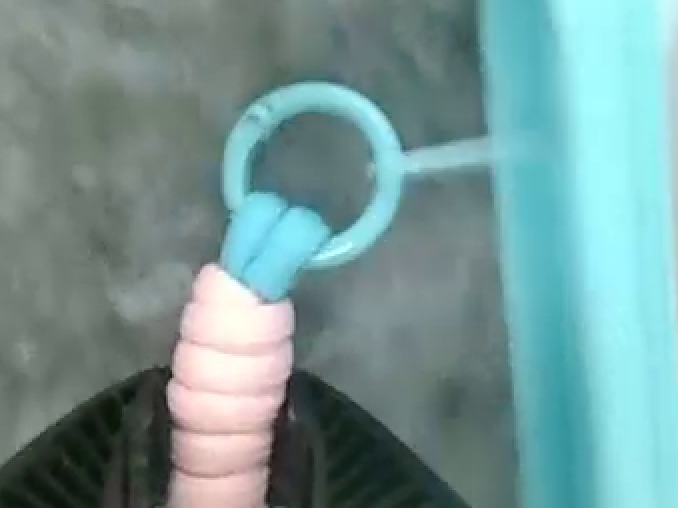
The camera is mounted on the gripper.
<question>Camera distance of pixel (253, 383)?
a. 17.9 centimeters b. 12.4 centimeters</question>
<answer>b</answer>
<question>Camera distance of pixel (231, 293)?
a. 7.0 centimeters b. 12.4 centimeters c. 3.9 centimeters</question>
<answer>b</answer>
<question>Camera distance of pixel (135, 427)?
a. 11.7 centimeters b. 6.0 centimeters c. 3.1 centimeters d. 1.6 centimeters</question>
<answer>a</answer>
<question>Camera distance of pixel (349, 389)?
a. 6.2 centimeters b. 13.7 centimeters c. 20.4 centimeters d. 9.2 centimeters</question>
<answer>b</answer>
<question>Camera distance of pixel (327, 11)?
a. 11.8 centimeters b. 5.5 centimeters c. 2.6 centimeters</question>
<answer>a</answer>
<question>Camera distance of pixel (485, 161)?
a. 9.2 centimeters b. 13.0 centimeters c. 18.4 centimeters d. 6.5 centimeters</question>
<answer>b</answer>
